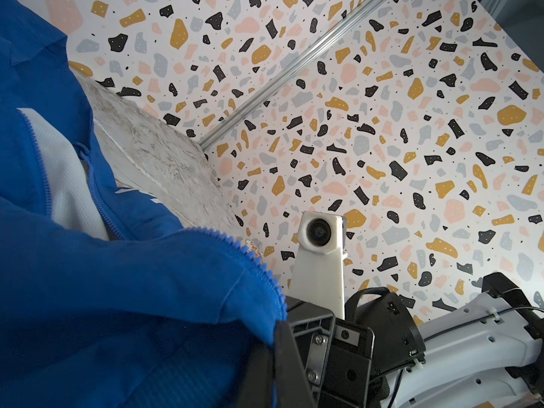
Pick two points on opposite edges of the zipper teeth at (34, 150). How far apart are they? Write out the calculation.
Actual size ≈ 10.5 cm
Edge pixels: (24, 113), (51, 214)
Size in pixels = √((51 - 24)² + (214 - 113)²) = 105 px
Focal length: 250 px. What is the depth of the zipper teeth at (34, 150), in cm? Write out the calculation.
Depth = focal length · actual size / size in pixels = 250 · 10.5 / 105 = 25.0 cm
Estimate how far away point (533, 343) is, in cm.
25.1
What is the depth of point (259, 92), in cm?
85.9
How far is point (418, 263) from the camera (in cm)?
70.2
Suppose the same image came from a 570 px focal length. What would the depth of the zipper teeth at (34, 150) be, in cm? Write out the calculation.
Depth = focal length · actual size / size in pixels = 570 · 10.5 / 105 = 57.0 cm
